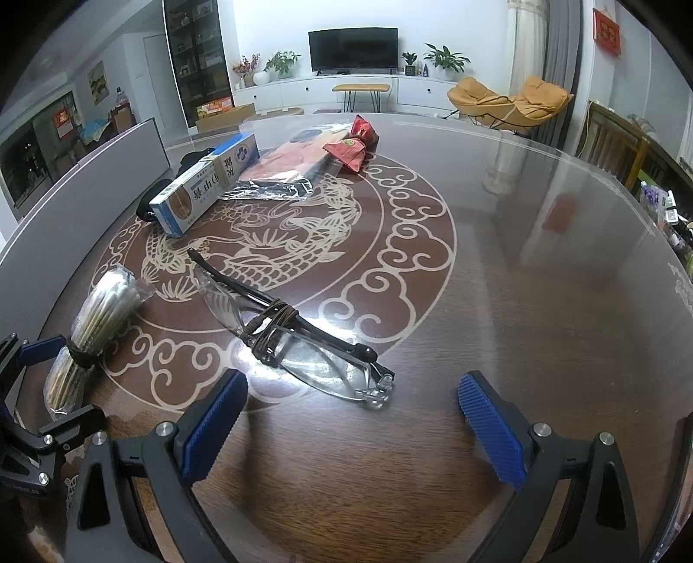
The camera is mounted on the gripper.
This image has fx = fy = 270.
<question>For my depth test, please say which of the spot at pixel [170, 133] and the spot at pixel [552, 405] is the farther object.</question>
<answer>the spot at pixel [170, 133]</answer>
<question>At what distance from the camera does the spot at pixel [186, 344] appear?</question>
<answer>0.135 metres</answer>
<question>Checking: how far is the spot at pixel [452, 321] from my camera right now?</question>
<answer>0.140 metres</answer>
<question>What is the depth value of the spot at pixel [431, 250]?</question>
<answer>0.174 metres</answer>
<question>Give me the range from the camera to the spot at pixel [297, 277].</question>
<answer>0.163 metres</answer>
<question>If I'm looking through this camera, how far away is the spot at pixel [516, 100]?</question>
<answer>1.322 metres</answer>
